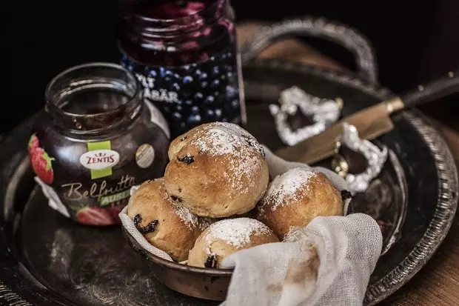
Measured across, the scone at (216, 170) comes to 5.8 centimeters.
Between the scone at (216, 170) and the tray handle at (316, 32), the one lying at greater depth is the tray handle.
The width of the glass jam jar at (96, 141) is 8.7 centimeters.
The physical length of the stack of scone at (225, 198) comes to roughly 12.2 centimeters.
